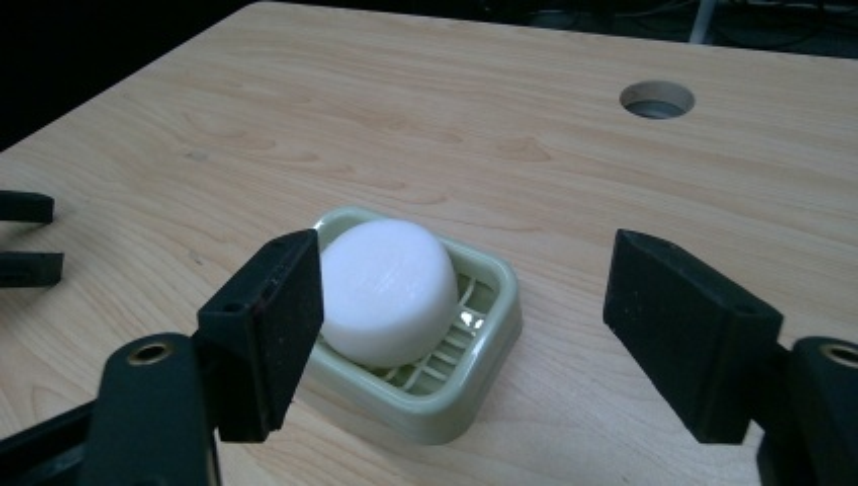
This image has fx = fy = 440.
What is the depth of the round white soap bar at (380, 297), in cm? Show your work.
True size ≈ 6.4 cm
Opposite edges: (342, 353), (426, 231)
Apparent size = √((426 - 342)² + (353 - 231)²) = 148 px
Distance from the camera = focal length × true size / apparent size = 440 × 6.4 / 148 = 19.0 cm
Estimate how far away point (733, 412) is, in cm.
7.0
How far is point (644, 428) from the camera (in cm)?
18.1
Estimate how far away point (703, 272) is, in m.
0.078
